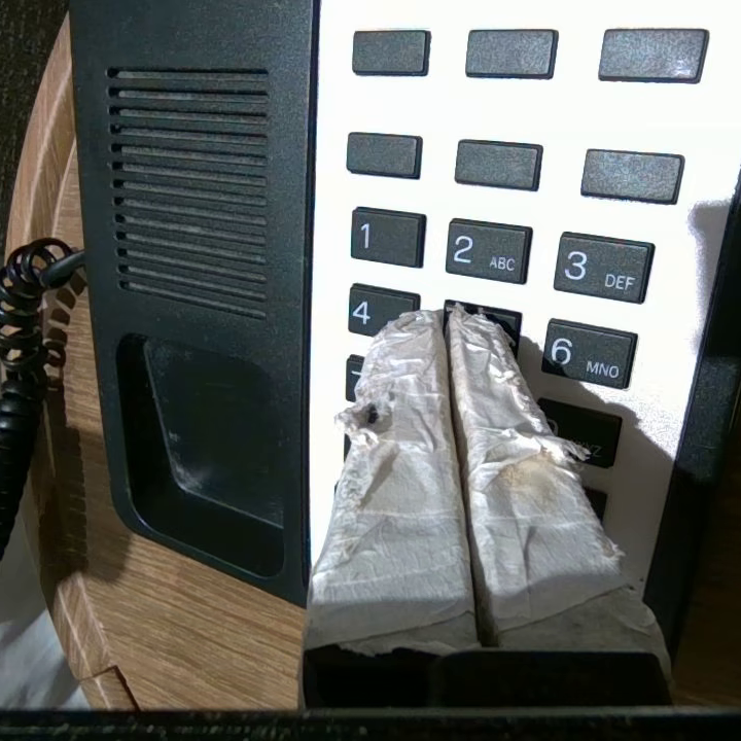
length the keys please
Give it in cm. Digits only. 1.5
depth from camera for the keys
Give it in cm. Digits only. 11.6
